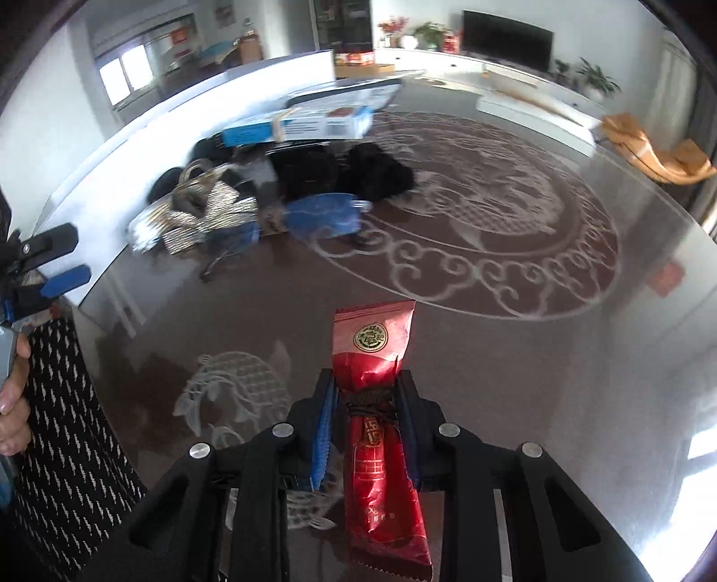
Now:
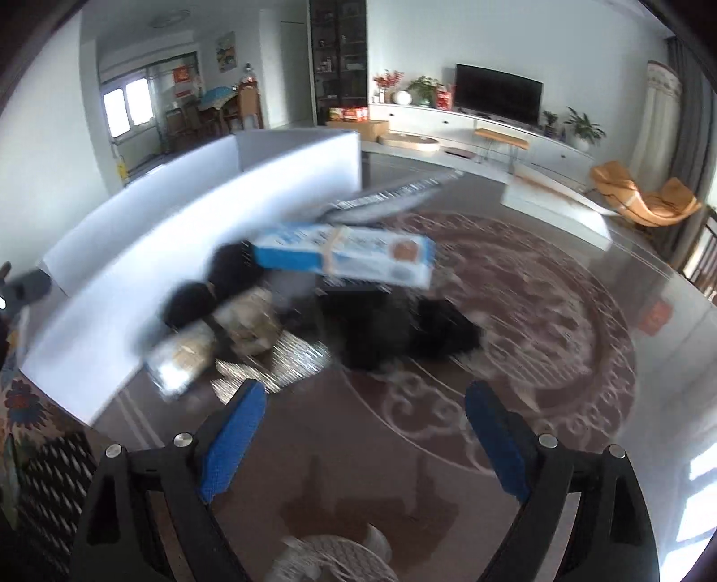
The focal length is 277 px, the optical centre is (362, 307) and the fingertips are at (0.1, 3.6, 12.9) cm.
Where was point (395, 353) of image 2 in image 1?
[326, 190]
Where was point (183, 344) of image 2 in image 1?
[154, 208]
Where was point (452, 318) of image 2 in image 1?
[377, 155]
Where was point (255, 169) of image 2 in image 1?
[235, 78]
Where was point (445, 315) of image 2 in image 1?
[371, 153]
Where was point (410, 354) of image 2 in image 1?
[342, 191]
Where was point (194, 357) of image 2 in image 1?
[160, 216]
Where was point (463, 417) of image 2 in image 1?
[391, 243]
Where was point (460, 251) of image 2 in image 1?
[420, 134]
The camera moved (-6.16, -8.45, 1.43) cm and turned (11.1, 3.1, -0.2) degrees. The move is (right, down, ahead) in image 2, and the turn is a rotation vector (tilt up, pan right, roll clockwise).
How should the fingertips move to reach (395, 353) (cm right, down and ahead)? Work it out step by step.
In image 1: (326, 190)
Lens distortion: too large to triangulate
Depth by eye ≈ 18.9 cm
Right of the camera = (x - centre x) * depth / focal length = (395 - 362) * 18.9 / 277 = 2.3 cm
Down from the camera = (y - centre y) * depth / focal length = (353 - 307) * 18.9 / 277 = 3.1 cm
From the fingertips = (right, down, depth) - fingertips = (2.3, 3.1, 18.9) - (0.1, 3.6, 12.9) = (2.2, -0.5, 6.0) cm
Between the fingers? no
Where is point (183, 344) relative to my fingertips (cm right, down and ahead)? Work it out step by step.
In image 1: (154, 208)
Lens distortion: too large to triangulate
Depth by eye ≈ 18.3 cm
Right of the camera ≈ -14.2 cm
Down from the camera ≈ 2.9 cm
From the fingertips = (right, down, depth) - fingertips = (-14.2, 2.9, 18.3) - (0.1, 3.6, 12.9) = (-14.3, -0.7, 5.4) cm
Between the fingers? no
